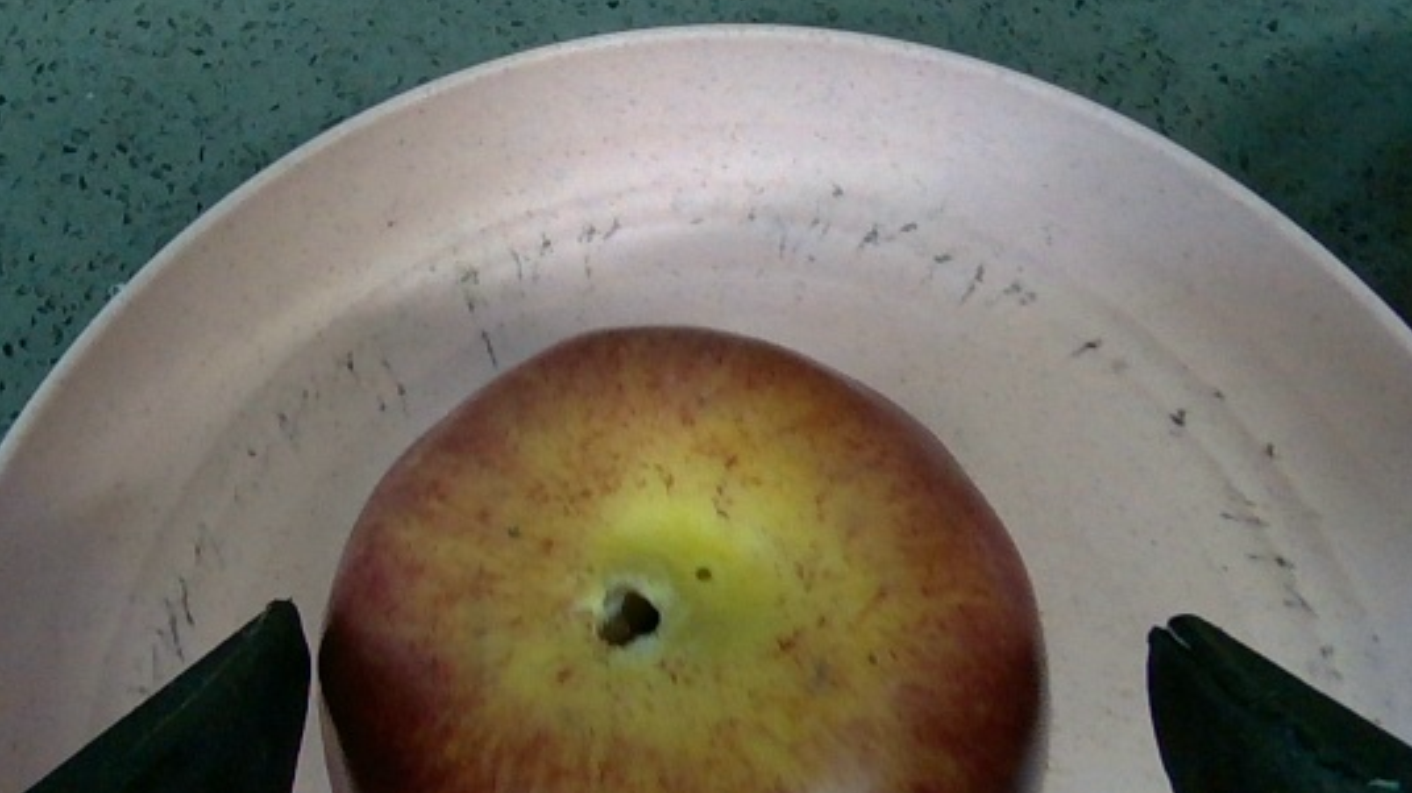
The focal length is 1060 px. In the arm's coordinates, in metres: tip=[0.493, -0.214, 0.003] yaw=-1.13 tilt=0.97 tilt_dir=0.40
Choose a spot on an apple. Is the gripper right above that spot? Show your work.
Apple: pixel (680, 665)
Where the gripper would land: (717, 648)
Gap right in the picture ≈ -0.006 m
Gap up in the picture ≈ -0.005 m
Picture right, in the arm's axes = (cos(yaw), sin(yaw)) = (cos(-1.13), sin(-1.13)) = (0.427, -0.904)
Picture up, in the arm's axes = (-sin(yaw), cos(yaw)) = (0.904, 0.427)
Move = gap right × picture right + gap up × picture up = -0.006 × (0.427, -0.904) + (-0.005) × (0.904, 0.427) = (-0.007, 0.003) m
Target = tip + move = (0.493, -0.214) + (-0.007, 0.003) = (0.486, -0.211) m
Length of the move = √((-0.007)² + 0.003²) = 0.008 m
Lined up (within 0.02 m)? 0.008 < 0.02, so yes
